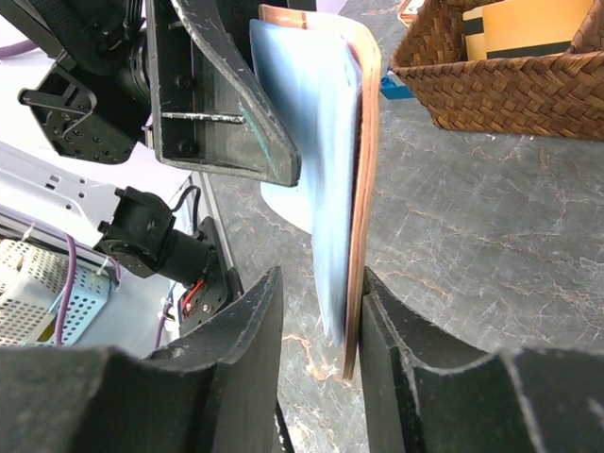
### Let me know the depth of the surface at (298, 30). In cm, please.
12.8 cm.

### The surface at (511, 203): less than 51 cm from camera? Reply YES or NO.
YES.

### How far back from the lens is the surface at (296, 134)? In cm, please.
15.0 cm.

